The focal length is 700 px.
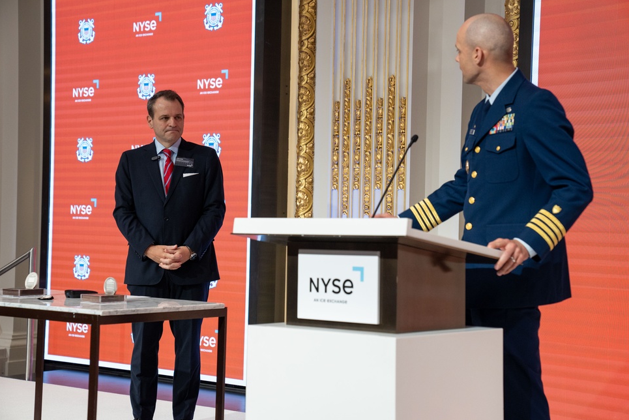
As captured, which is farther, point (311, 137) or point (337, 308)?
point (311, 137)

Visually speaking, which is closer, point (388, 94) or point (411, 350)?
point (411, 350)

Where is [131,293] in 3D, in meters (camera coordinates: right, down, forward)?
(-0.90, 0.41, 3.47)

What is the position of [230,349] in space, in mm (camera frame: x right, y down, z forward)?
(-587, 976, 4899)

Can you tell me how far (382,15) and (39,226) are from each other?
337 cm

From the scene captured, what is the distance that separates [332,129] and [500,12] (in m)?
1.28

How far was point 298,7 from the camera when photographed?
4.78m

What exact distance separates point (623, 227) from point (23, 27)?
4.97 meters

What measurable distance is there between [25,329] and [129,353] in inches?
40.6

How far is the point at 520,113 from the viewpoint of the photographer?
73.8 inches

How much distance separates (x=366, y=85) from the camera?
14.8 ft

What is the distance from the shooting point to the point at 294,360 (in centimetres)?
146

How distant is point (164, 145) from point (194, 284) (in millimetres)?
731

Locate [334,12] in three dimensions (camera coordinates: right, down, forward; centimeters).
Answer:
(13, -131, 465)

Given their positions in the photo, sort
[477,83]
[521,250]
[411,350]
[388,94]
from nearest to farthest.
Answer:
[411,350]
[521,250]
[477,83]
[388,94]

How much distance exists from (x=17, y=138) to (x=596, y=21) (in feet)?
15.2

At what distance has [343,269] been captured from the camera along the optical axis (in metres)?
1.47

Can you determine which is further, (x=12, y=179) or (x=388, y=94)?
(x=12, y=179)

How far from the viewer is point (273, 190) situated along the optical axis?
188 inches

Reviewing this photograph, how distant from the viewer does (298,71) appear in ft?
15.6

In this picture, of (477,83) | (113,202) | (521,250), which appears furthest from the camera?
(113,202)

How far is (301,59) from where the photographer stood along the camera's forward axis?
476 cm

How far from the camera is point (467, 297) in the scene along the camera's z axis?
192cm
